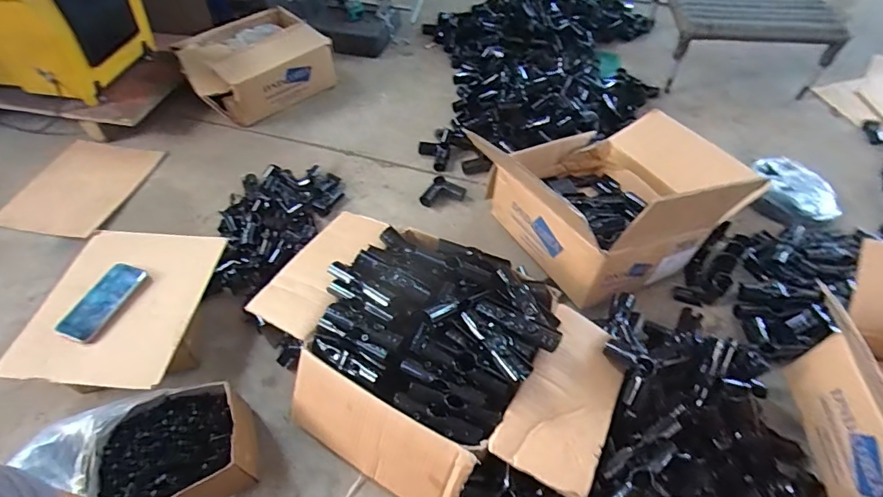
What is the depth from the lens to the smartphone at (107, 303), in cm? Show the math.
Edge pixels: (135, 266), (68, 338)
True size parallel to the image plane ≈ 16.8 cm
Apparent size = √((135 - 68)² + (338 - 266)²) = 98 px
Focal length ≈ 470 px
Depth = focal length · true size / apparent size = 470 · 16.8 / 98 = 80.6 cm
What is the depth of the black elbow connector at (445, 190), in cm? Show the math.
Edge pixels: (418, 199), (466, 189)
True size parallel to the image plane ≈ 11.2 cm
Apparent size = √((466 - 418)² + (199 - 189)²) = 49 px
Depth = focal length · true size / apparent size = 470 · 11.2 / 49 = 107.4 cm
